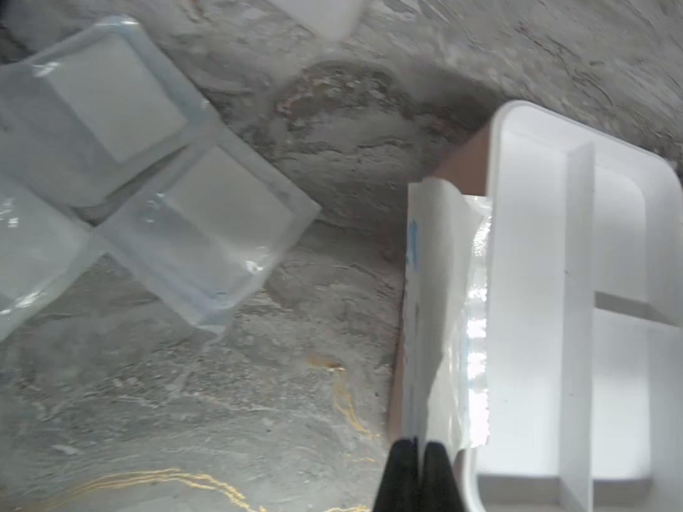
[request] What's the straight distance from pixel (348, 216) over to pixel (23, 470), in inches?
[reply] 9.1 inches.
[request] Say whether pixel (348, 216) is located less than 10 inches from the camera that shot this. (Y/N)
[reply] N.
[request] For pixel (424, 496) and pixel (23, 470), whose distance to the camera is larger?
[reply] Pixel (23, 470).
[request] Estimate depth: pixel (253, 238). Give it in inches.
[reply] 12.5 inches.
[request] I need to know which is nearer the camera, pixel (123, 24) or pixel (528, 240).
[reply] Pixel (528, 240).
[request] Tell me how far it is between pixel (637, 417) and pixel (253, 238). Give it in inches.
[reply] 11.0 inches.
